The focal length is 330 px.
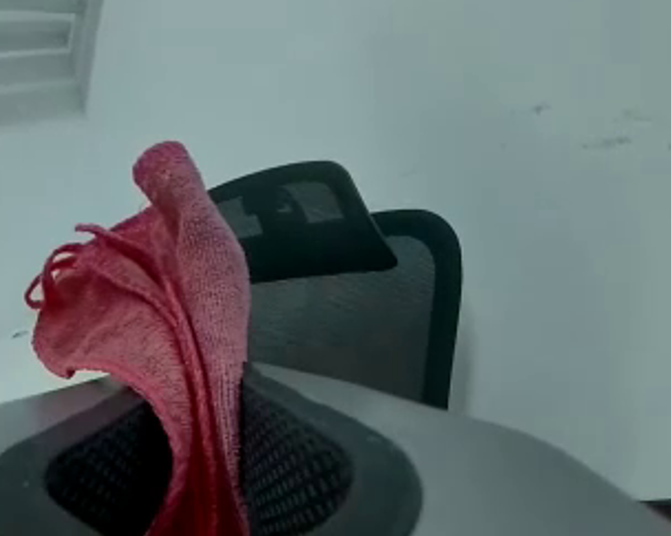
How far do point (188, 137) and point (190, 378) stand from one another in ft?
3.352

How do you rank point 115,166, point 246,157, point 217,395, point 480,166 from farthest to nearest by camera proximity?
1. point 115,166
2. point 246,157
3. point 480,166
4. point 217,395

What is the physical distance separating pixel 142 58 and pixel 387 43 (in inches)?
33.56

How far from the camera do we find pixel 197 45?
2.512 feet

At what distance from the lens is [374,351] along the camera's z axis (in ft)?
1.888

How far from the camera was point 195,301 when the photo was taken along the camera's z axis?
9.8 cm

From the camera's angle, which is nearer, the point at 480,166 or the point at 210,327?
the point at 210,327

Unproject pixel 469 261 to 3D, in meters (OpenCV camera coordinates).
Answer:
(0.283, -0.009, 0.740)

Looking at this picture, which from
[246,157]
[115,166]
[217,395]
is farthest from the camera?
[115,166]

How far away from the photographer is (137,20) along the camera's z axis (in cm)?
80.0

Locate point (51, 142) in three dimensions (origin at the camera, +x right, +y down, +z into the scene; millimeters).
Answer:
(-1225, -530, 1033)

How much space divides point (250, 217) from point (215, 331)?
0.450 metres

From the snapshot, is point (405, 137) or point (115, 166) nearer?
point (405, 137)

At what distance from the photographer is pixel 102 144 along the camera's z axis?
1148mm

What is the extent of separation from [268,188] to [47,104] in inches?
54.69

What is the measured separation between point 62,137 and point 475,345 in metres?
1.718

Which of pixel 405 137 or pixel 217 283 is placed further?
pixel 405 137

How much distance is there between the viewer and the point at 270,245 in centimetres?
53.7

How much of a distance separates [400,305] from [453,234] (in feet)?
0.440

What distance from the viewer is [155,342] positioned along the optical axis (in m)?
0.093

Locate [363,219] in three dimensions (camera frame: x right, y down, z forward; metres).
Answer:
(0.038, -0.064, 0.457)

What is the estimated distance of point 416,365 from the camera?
0.565 metres

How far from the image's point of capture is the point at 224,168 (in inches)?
35.92
